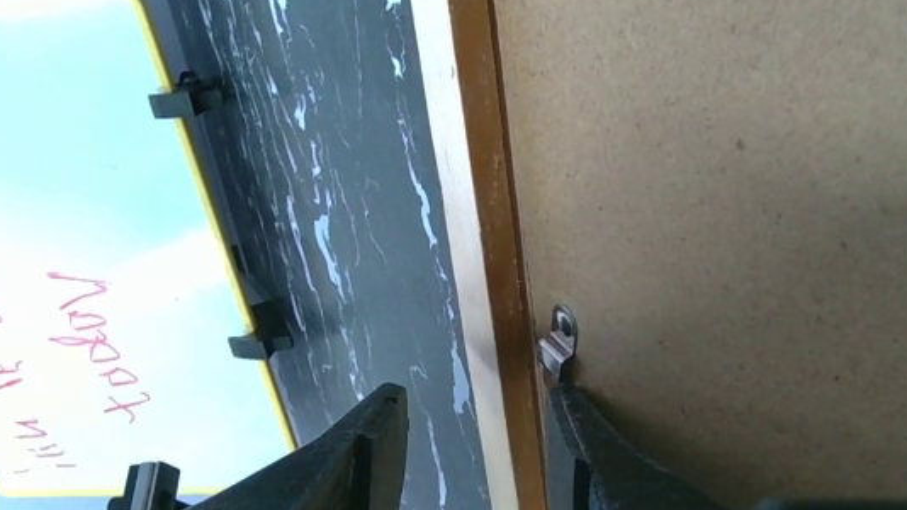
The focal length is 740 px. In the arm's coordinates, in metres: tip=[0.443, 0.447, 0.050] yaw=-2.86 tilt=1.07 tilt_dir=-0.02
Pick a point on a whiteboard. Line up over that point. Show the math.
Whiteboard: pixel (2, 187)
Where the gripper would land: (548, 371)
Offset right in the picture ~ -0.404 m
Offset up in the picture ~ -0.092 m, after correcting for the viewing angle (in raw pixels, the point is above the landing spot)
Picture right, in the arm's axes = (cos(yaw), sin(yaw)) = (cos(-2.86), sin(-2.86)) = (-0.961, -0.278)
Picture up, in the arm's axes = (-sin(yaw), cos(yaw)) = (0.278, -0.961)
Move = offset right * picture right + offset up * picture up = -0.404 * (-0.961, -0.278) + (-0.092) * (0.278, -0.961) = (0.363, 0.201) m
New position = tip + move = (0.443, 0.447) + (0.363, 0.201) = (0.806, 0.648) m
Length of the move = sqrt(0.363**2 + 0.201**2) = 0.415 m
Lined up already (within 0.02 m)? 0.415 >= 0.02, so no
